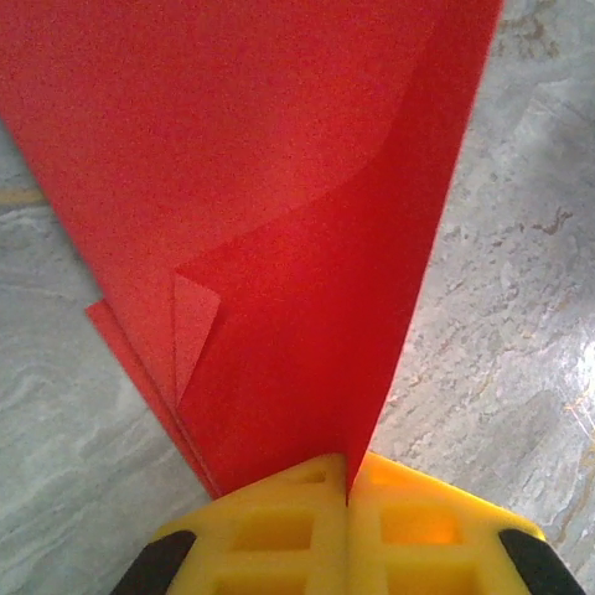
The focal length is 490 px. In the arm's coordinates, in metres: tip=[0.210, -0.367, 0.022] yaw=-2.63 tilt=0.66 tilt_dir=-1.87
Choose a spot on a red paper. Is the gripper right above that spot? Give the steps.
Red paper: pixel (241, 160)
Going straight down, the gripper lands at: (326, 469)
Offset right in the image ~ -0.020 m
Offset up in the image ~ 0.059 m
Image right, in the arm's axes = (cos(yaw), sin(yaw)) = (cos(-2.63), sin(-2.63)) = (-0.872, -0.490)
Image up, in the arm's axes = (-sin(yaw), cos(yaw)) = (0.490, -0.872)
Move = offset right * image right + offset up * image up = -0.020 * (-0.872, -0.490) + 0.059 * (0.490, -0.872) = (0.046, -0.042) m
Goal = tip + move = (0.210, -0.367) + (0.046, -0.042) = (0.256, -0.409) m
Distance to move = sqrt(0.046**2 + (-0.042)**2) = 0.062 m
Lined up (within 0.02 m)? 0.062 >= 0.02, so no
